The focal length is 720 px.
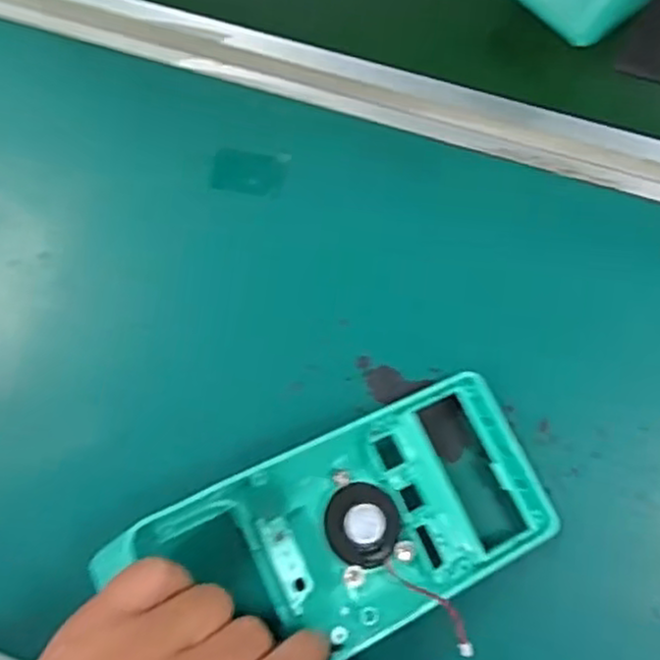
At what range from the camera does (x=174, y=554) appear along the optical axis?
12.75 inches

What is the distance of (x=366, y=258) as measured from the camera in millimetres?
478

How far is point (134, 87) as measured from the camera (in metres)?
0.436

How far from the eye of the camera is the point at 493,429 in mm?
332

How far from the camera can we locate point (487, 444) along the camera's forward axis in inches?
13.00

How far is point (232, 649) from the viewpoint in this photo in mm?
261

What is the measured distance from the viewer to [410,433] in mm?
323

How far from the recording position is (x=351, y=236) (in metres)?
0.483
